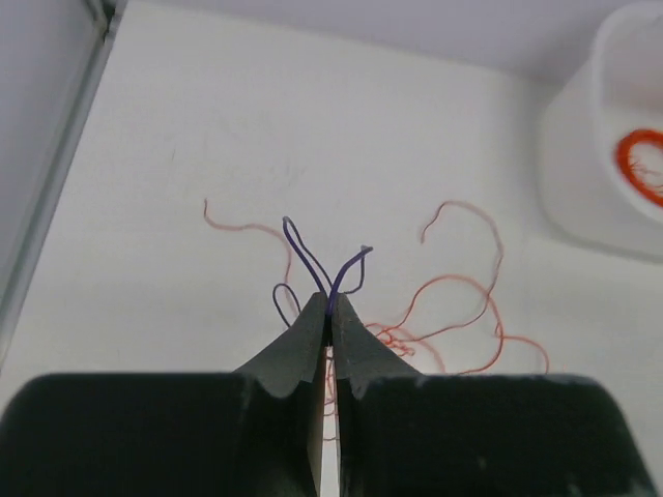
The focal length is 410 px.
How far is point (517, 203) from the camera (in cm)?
55.7
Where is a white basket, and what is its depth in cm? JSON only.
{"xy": [611, 98], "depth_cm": 55.7}
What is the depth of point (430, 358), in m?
0.495
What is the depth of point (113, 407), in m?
0.033
